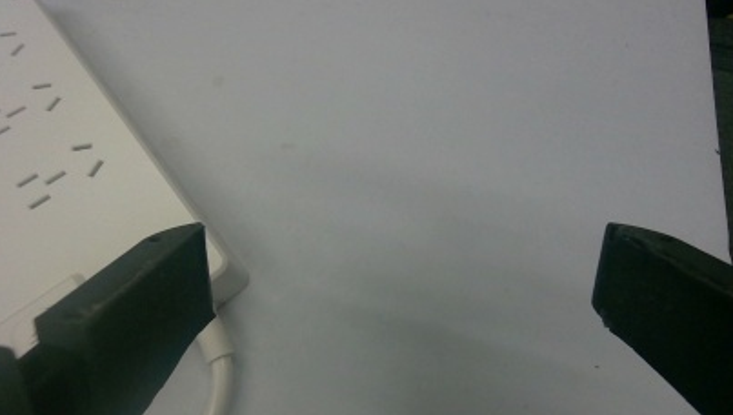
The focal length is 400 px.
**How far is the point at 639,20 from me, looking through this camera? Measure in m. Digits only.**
0.228

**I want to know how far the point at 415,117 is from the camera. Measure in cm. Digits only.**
19.9

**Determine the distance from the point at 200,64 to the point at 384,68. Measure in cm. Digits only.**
10.1

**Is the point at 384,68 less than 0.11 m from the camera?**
no

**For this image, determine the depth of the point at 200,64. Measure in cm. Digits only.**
21.6

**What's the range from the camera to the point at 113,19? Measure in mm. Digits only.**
233

